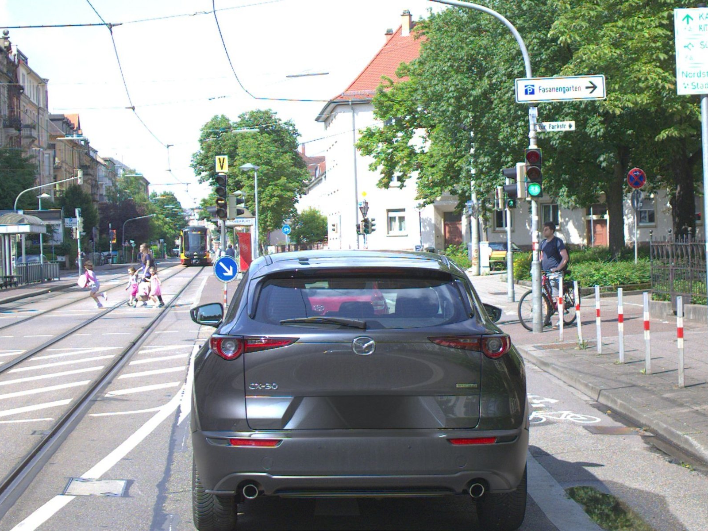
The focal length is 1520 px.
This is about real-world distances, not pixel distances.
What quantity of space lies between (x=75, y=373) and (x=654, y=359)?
279 inches

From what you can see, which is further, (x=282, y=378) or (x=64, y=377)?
(x=64, y=377)

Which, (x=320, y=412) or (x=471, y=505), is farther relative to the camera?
(x=471, y=505)

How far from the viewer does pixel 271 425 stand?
7.40m

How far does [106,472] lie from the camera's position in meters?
10.4

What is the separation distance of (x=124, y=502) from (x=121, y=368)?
391 inches

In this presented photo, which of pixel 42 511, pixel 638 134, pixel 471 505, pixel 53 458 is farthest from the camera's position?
pixel 638 134

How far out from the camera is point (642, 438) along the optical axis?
1268 centimetres

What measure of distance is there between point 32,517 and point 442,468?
8.46 feet

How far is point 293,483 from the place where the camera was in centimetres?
734

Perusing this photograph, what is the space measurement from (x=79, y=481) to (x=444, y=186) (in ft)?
212

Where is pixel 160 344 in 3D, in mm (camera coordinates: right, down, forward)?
(-2990, 1216, 23440)

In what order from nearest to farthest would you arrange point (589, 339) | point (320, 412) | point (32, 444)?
1. point (320, 412)
2. point (32, 444)
3. point (589, 339)

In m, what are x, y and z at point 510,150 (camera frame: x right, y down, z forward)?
(4.72, -3.45, 45.70)

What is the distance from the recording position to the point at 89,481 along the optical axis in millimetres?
9937

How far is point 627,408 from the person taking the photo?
1460 cm

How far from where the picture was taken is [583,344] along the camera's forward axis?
71.2ft

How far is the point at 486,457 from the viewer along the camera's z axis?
7.40 m

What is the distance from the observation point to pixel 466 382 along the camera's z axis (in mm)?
7534

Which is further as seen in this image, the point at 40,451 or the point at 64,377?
the point at 64,377

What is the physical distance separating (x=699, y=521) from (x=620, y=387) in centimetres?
712

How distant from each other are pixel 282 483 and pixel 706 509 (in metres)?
3.26

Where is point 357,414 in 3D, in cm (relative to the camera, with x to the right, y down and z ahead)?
(2, 74, 752)
